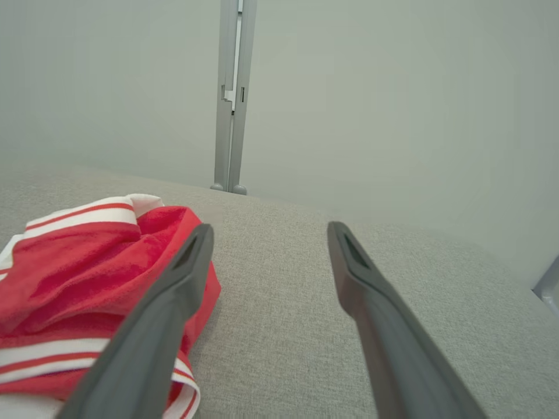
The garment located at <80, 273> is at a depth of 15 centimetres.
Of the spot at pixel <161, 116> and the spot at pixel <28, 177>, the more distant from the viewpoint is the spot at pixel <161, 116>.
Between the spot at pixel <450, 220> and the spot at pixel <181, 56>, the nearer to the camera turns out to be the spot at pixel <181, 56>.
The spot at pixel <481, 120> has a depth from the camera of 69 centimetres.
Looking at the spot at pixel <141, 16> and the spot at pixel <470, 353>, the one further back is the spot at pixel <141, 16>.
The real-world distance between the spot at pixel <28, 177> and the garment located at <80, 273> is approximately 41 centimetres.
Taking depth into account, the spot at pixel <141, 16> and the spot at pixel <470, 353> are 85 centimetres apart.
